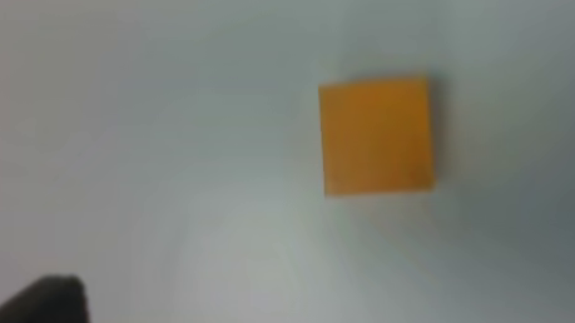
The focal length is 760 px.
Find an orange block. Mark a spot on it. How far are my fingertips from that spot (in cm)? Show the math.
Where the fingertips would meet: pixel (376, 302), depth ≈ 12.0 cm
Orange block: pixel (376, 120), depth ≈ 27.6 cm
Ahead = object depth - fingertip depth = 27.6 - 12.0 = 15.6 cm
Right of the fingertips ≈ 0.3 cm
Down from the fingertips ≈ -2.7 cm
Straight-line distance = sqrt(ahead^2 + right^2 + down^2) = sqrt(15.6^2 + 0.3^2 + (-2.7)^2) = 15.8 cm
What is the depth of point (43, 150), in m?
0.314
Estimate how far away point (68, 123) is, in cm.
31.5
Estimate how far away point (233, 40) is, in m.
0.316
